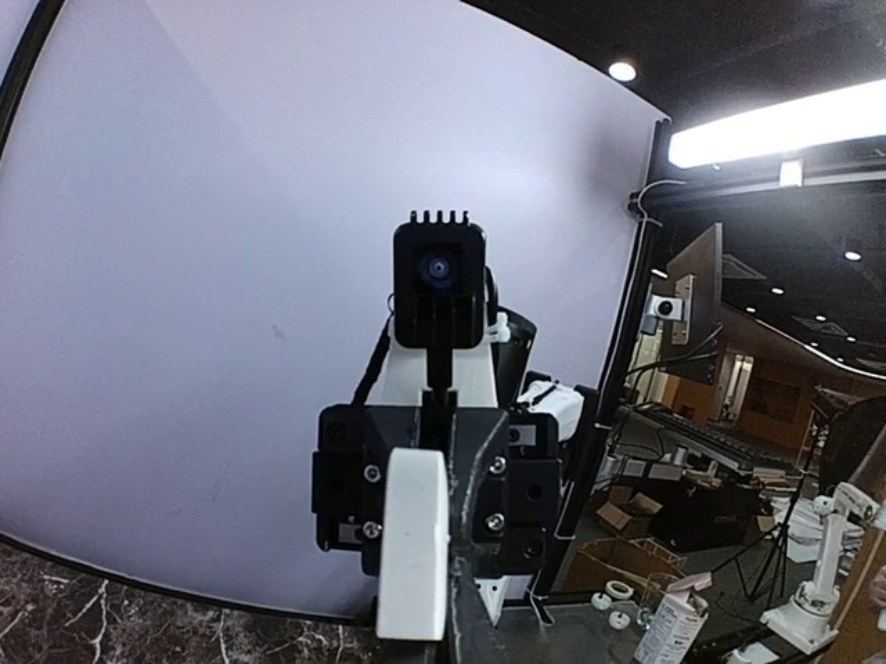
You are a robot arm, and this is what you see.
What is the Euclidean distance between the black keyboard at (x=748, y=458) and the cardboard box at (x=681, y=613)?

About 0.256 metres apart.

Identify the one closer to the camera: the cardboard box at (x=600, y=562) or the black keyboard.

It's the black keyboard.

